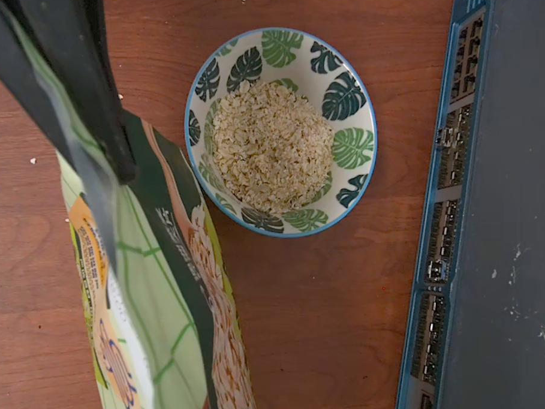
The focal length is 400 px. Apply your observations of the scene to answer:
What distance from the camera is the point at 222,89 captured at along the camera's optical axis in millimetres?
272

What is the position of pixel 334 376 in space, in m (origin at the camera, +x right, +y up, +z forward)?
(0.044, -0.121, 0.302)

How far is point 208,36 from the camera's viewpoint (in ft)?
1.007

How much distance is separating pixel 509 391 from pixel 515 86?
20.6cm

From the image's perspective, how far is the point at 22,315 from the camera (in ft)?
0.813

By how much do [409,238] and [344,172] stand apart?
93 mm

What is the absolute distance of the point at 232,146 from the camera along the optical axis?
281mm

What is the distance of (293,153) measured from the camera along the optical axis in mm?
272

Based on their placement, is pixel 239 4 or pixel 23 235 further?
pixel 239 4

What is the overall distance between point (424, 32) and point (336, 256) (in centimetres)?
19.1

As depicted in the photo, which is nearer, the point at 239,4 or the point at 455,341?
the point at 455,341

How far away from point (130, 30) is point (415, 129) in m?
0.233

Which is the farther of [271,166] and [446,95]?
[446,95]

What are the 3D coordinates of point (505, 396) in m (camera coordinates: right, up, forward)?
(0.159, -0.125, 0.291)

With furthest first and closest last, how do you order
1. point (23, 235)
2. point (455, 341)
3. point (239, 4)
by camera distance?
1. point (239, 4)
2. point (455, 341)
3. point (23, 235)

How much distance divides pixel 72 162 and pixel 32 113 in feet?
0.053

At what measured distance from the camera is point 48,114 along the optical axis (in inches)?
3.27

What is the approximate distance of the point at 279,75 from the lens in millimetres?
288

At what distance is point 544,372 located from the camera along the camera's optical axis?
0.303m

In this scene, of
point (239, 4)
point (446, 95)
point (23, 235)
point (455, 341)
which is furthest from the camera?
point (446, 95)

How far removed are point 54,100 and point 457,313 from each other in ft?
0.926

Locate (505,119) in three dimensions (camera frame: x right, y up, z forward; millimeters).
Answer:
(167, 57, 319)

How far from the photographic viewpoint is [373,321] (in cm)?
31.6
